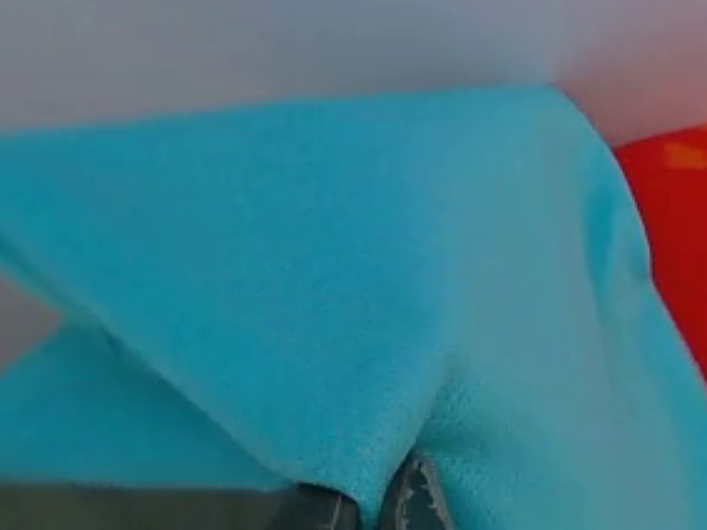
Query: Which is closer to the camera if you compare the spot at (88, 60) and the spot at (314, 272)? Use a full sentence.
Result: Of the spot at (88, 60) and the spot at (314, 272), the lower depth value goes to the spot at (314, 272).
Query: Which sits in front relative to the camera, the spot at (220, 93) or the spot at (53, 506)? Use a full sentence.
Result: Between the spot at (220, 93) and the spot at (53, 506), the lens is nearest to the spot at (220, 93).
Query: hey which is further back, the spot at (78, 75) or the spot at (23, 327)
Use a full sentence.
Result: Between the spot at (78, 75) and the spot at (23, 327), the greater distance from the camera belongs to the spot at (23, 327).
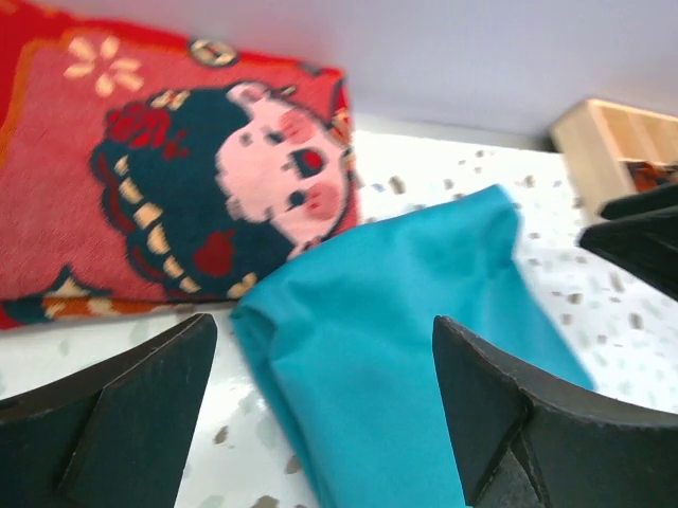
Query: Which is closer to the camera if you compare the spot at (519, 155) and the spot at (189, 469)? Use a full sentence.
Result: Of the spot at (519, 155) and the spot at (189, 469), the lower depth value goes to the spot at (189, 469).
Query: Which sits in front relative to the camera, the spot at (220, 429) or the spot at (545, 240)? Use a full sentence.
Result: Between the spot at (220, 429) and the spot at (545, 240), the lens is nearest to the spot at (220, 429).
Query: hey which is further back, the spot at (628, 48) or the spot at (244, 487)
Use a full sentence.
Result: Between the spot at (628, 48) and the spot at (244, 487), the greater distance from the camera belongs to the spot at (628, 48).
